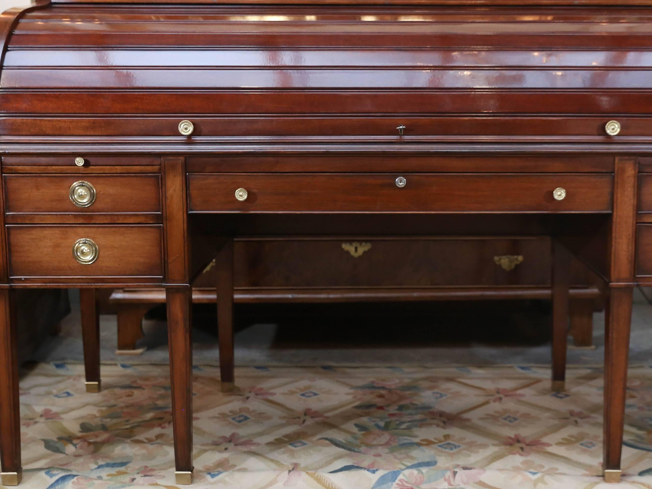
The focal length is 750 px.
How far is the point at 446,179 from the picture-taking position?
165 centimetres

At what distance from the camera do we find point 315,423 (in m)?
2.13

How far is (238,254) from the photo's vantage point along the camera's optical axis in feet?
8.51

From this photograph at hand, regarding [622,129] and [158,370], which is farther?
[158,370]

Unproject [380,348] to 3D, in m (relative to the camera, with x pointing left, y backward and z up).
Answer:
(-0.21, -2.81, -0.39)

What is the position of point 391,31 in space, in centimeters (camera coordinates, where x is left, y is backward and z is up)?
(-15, -168, 48)

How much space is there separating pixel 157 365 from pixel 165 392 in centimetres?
29

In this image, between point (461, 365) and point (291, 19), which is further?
point (461, 365)

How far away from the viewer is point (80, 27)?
1.70 m

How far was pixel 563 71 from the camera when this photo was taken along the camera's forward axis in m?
1.62

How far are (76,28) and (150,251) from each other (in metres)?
0.52

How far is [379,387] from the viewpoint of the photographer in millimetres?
2404

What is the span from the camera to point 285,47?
5.45 ft

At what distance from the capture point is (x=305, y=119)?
5.42 ft

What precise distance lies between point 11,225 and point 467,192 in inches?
39.6

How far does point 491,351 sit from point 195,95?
1573mm

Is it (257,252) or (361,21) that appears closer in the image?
(361,21)

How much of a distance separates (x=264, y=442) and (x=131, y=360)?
0.90 m

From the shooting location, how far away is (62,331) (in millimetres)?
3086

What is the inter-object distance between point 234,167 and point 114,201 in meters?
0.27

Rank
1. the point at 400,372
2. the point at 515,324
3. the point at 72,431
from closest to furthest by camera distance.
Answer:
the point at 72,431
the point at 400,372
the point at 515,324

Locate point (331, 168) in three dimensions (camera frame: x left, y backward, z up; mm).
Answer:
(-12, -1662, 169)

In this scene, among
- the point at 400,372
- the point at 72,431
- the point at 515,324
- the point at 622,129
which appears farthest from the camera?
the point at 515,324
